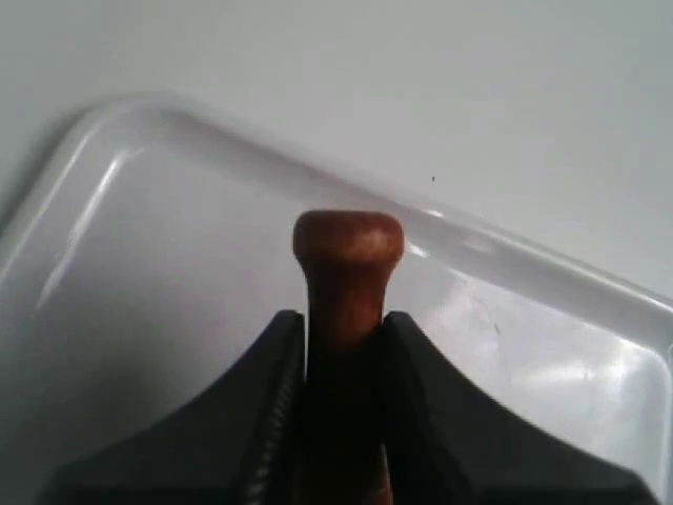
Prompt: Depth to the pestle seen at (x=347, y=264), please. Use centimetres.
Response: Approx. 10 cm.

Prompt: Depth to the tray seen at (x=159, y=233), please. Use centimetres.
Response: Approx. 18 cm.

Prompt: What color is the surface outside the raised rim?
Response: White or light grey

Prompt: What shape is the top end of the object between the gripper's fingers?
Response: It is a rounded knob that is wider than the part just below it.

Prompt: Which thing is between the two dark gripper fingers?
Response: A reddish-brown object with a smooth handle is between the two fingers.

